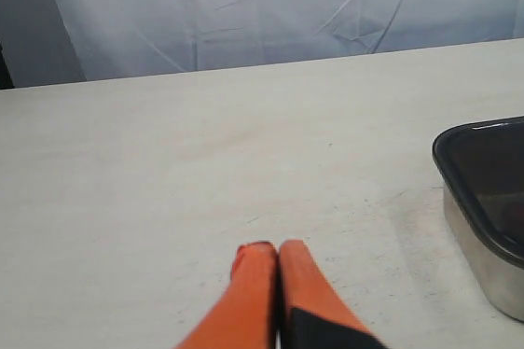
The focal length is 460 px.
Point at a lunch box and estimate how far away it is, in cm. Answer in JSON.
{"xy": [497, 269], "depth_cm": 29.4}
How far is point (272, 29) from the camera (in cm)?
72.5
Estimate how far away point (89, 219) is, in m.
0.42
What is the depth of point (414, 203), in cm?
40.2
